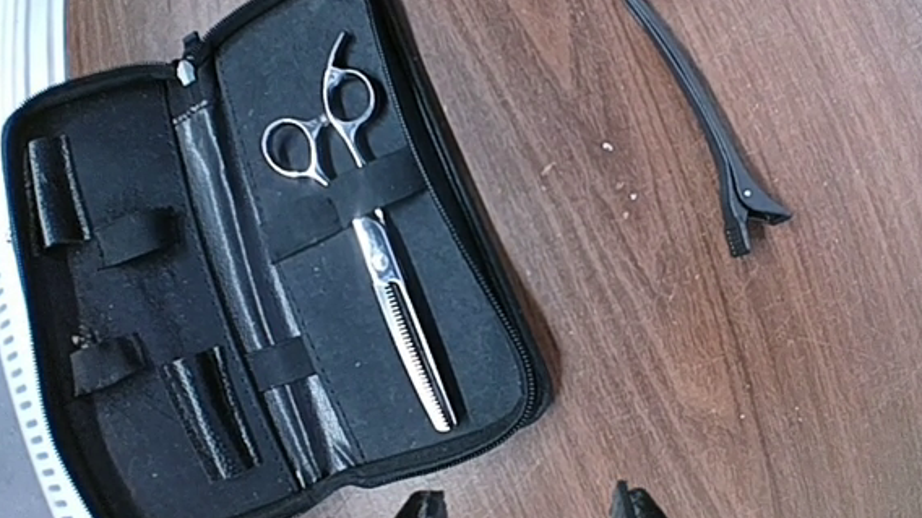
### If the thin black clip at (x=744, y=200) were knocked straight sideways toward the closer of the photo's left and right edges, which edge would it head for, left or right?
right

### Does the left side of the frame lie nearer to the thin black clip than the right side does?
no

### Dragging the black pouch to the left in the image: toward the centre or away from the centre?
away from the centre

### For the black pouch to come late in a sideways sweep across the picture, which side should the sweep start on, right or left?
right

